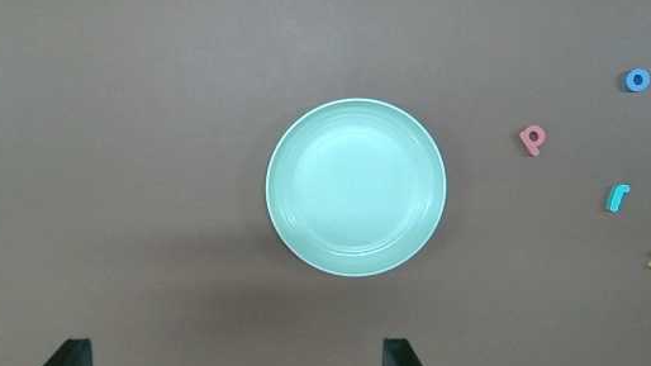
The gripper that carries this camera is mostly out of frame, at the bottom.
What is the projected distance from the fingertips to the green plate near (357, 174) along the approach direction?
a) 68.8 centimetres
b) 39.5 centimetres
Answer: b
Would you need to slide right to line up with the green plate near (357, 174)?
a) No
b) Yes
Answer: b
